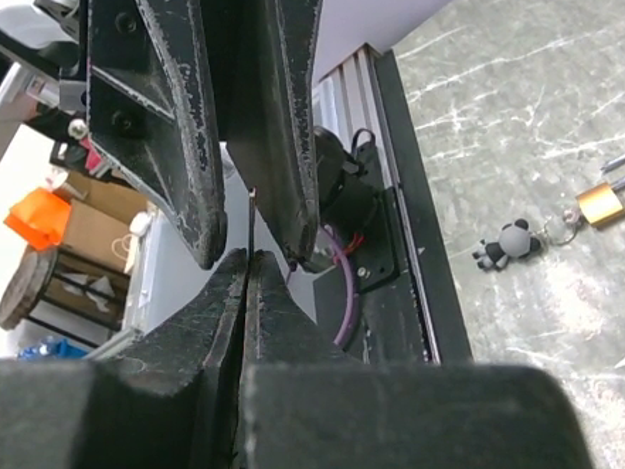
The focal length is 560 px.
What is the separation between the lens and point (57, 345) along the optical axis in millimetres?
2016

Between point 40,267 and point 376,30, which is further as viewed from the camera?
point 40,267

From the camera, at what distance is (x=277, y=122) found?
0.151m

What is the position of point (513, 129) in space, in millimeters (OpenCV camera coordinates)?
(198, -104, 559)

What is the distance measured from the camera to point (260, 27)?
0.155 m

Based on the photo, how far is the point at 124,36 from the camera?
0.152 m

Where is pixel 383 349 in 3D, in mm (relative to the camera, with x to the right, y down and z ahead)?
(67, 110, 553)

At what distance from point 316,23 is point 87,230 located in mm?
2429

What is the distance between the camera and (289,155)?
0.476ft

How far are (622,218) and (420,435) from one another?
47.6 centimetres

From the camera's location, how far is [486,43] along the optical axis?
0.639 m

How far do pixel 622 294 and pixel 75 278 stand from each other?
2172mm

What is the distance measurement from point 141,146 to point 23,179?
2.795 m

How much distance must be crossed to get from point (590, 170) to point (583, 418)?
0.202m

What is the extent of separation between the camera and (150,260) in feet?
3.364

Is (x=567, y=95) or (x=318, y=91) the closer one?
(x=567, y=95)

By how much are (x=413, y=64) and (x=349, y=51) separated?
137mm

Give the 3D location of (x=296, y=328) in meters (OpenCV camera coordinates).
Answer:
(-0.003, 0.015, 0.093)

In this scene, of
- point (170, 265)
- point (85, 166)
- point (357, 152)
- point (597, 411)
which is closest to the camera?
point (597, 411)

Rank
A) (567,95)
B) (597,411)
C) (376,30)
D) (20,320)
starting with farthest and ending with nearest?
(20,320) > (376,30) > (567,95) > (597,411)

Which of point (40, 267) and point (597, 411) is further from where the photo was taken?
point (40, 267)

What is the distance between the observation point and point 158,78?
146 mm

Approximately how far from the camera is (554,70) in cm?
55.4
